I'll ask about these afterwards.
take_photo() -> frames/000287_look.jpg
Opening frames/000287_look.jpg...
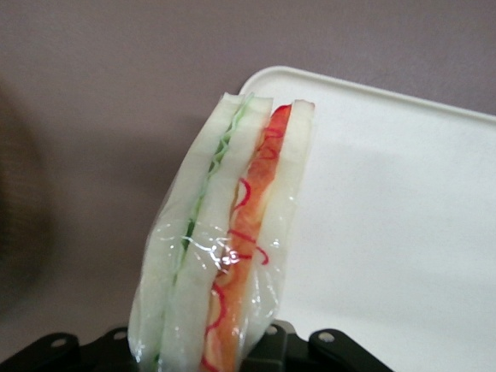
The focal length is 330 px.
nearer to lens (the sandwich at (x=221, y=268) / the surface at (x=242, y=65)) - The sandwich at (x=221, y=268)
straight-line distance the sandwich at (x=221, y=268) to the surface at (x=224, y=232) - 1.3 cm
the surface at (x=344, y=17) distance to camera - 25.9 cm
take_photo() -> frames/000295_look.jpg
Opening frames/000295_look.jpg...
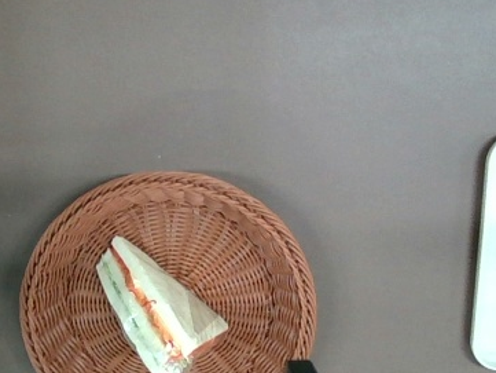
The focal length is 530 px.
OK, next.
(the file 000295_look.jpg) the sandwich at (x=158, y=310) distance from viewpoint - 47.1 cm
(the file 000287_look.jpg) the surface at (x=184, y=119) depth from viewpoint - 28.5 cm
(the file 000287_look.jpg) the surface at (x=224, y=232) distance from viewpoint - 10.9 cm
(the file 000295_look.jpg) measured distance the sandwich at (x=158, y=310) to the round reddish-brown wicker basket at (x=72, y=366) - 15.1 cm
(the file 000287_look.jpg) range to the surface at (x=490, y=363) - 31.1 cm
